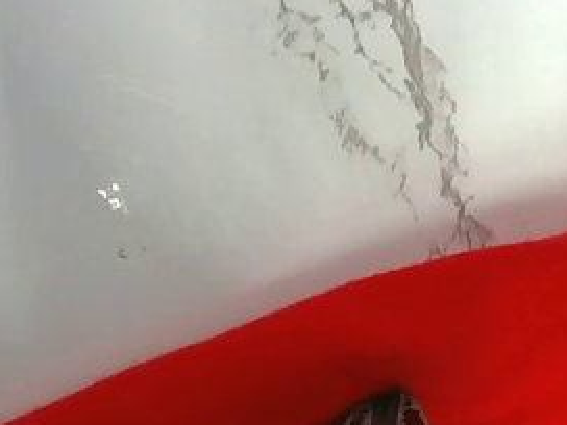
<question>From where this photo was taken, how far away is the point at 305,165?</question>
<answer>About 135 mm.</answer>
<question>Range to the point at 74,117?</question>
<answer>About 119 mm.</answer>
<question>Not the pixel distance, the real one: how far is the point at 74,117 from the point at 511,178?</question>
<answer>About 80 mm.</answer>
